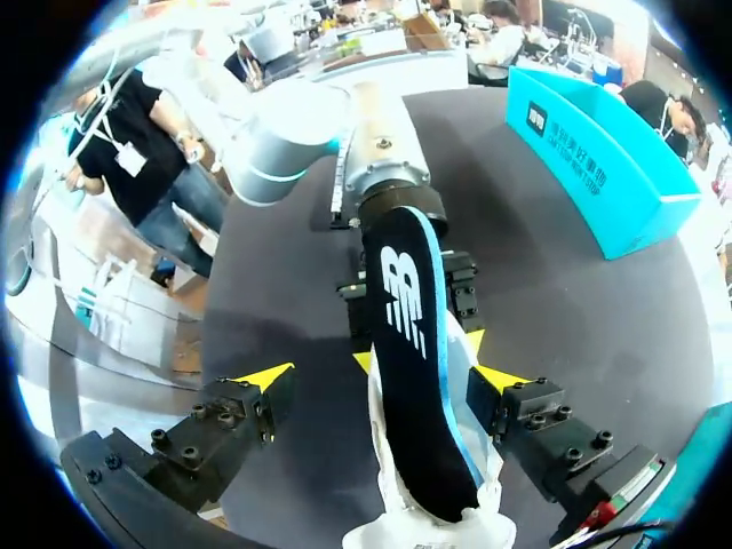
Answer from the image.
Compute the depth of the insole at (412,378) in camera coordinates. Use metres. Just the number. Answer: 0.126
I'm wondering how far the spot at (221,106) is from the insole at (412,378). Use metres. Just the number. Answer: 0.377
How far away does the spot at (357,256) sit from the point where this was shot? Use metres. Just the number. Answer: 0.315
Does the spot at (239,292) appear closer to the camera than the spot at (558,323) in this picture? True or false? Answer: False.
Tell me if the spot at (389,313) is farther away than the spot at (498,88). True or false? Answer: False.
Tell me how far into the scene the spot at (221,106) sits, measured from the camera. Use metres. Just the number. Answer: 0.203
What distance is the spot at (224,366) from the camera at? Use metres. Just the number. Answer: 0.285
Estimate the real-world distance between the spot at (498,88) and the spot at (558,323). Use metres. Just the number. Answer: 0.683
